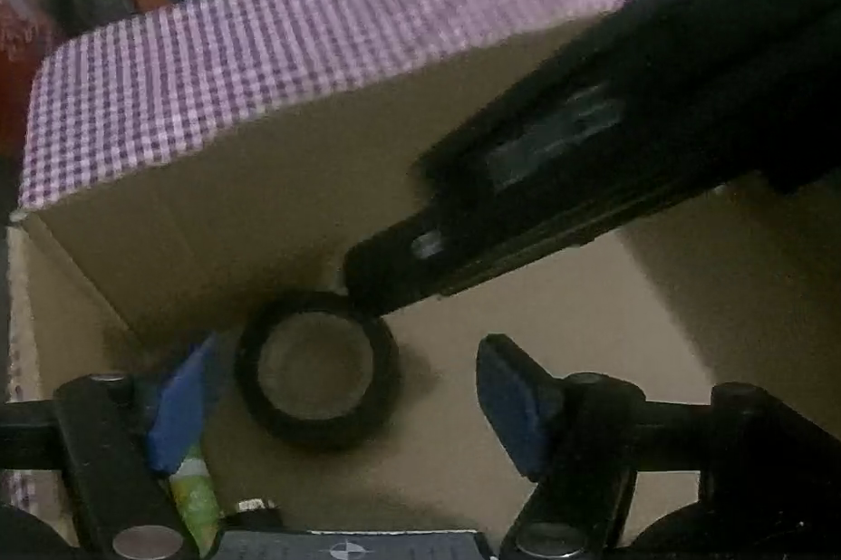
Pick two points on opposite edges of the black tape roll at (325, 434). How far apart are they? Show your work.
True size ≈ 6.8 cm
Edge pixels: (247, 326), (388, 415)
Size in pixels = √((388 - 247)² + (415 - 326)²) = 167 px
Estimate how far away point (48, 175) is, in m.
0.358
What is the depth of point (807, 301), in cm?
26.5
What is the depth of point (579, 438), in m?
0.083
